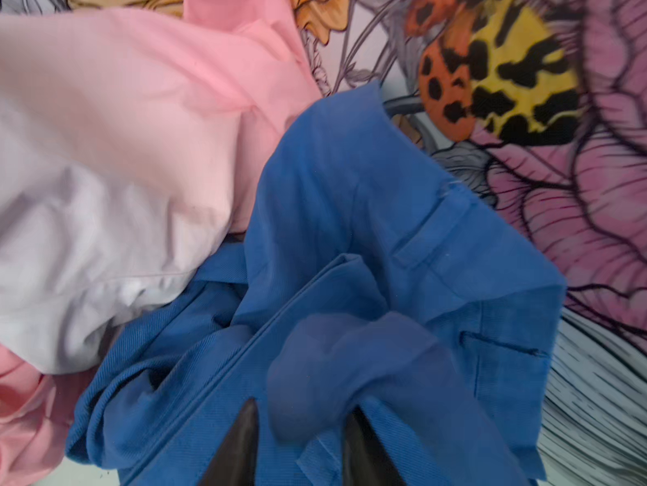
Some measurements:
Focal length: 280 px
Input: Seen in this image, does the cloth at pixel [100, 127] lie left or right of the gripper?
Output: Left
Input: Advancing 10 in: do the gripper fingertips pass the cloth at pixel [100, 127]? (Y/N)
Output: Y
